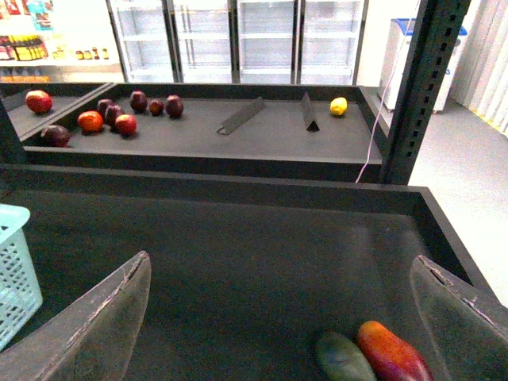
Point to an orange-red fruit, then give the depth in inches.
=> [393, 352], 17.7 inches
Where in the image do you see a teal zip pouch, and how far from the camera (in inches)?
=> I can't find the teal zip pouch in this picture.
